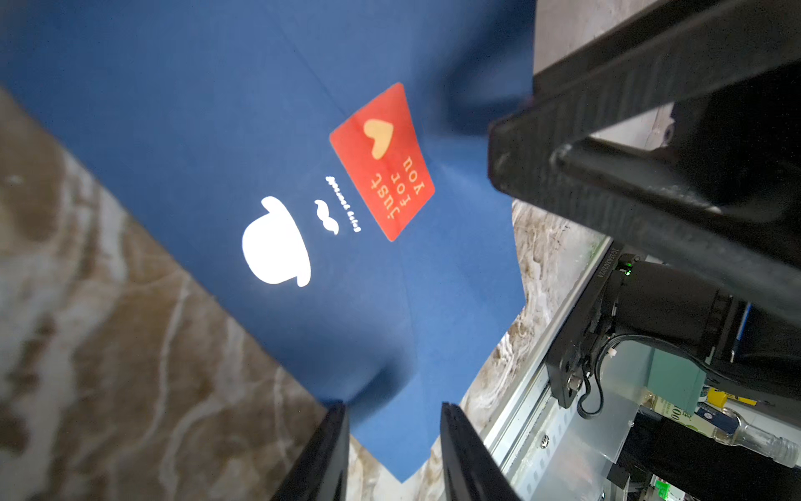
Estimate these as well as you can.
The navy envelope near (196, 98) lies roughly 10 cm from the fingertips.
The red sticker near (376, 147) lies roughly 8 cm from the fingertips.
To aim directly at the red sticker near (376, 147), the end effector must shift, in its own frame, up.
